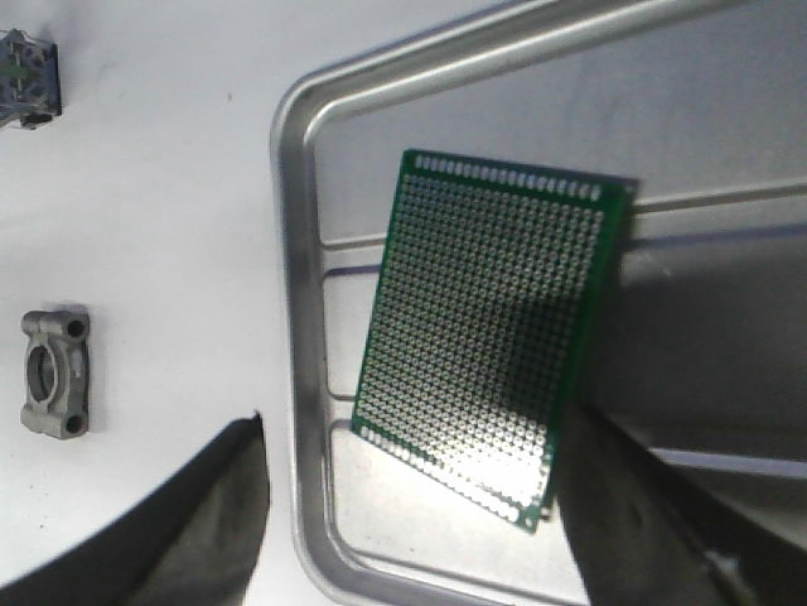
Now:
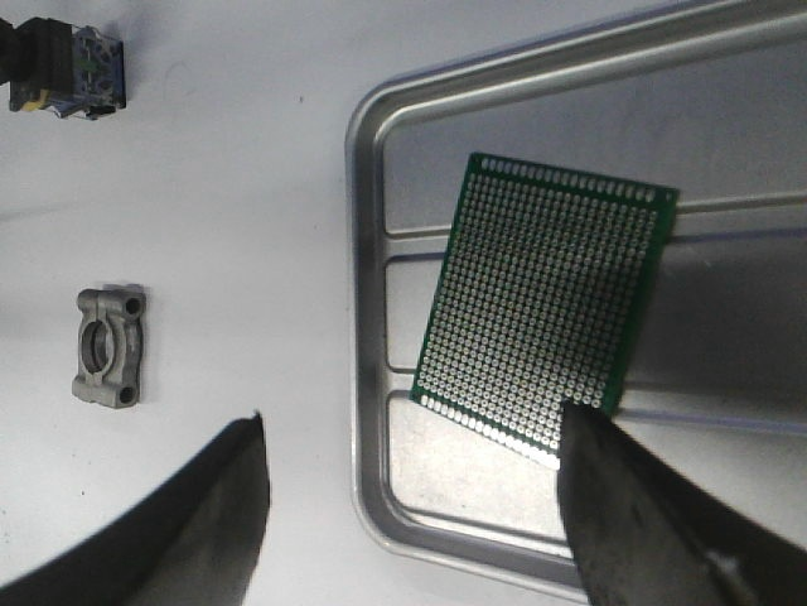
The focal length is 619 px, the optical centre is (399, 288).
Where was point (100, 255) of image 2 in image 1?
[45, 274]
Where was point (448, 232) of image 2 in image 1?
[383, 242]
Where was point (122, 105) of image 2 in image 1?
[58, 112]
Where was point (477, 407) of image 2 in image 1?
[417, 440]
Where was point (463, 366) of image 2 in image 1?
[401, 394]
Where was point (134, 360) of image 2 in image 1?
[80, 387]
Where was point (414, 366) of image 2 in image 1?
[354, 393]
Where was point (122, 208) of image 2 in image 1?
[64, 223]
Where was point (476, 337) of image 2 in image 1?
[413, 361]
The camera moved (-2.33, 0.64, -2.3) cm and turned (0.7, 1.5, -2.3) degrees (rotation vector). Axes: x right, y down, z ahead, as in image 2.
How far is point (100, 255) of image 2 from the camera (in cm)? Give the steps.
Match in image 1: (45, 274)
Lens distortion: small
Without the rotation = (45, 274) rotated by (-0.7, -1.5, 2.3) degrees = (24, 267)
Parallax in x = 24 - 100 = -76 px
Pixels from centre = 24 - 399 = -375 px
Depth = (focal length · move right - pixels from centre · move ahead) / parallax = (619 · (-2.33) - (-375) · (-2.3)) / (-76) = (-1442.27 - 862.5) / (-76) = -2304.77 / (-76) = 30.3 cm
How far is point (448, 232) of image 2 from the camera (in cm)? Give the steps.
Match in image 1: (383, 242)
Lens distortion: small
Without the rotation = (383, 242) rotated by (-0.7, -1.5, 2.3) degrees = (369, 249)
Parallax in x = 369 - 448 = -79 px
Pixels from centre = 369 - 399 = -30 px
Depth = (focal length · move right - pixels from centre · move ahead) / parallax = (619 · (-2.33) - (-30) · (-2.3)) / (-79) = (-1442.27 - 69) / (-79) = -1511.27 / (-79) = 19.1 cm
